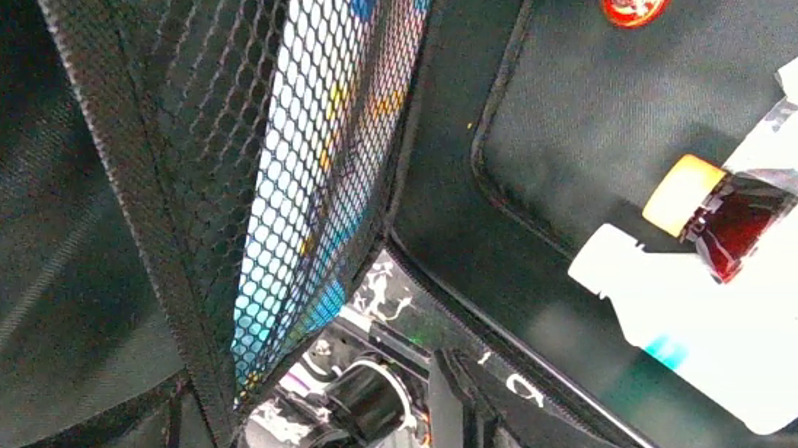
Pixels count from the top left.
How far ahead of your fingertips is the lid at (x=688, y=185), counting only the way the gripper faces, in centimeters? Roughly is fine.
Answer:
Still 8cm.
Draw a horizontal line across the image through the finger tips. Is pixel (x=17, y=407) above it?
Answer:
No.
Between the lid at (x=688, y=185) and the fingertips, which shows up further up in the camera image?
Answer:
In the camera image, the lid at (x=688, y=185) appears further up.
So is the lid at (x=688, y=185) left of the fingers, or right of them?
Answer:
Right, no doubt.
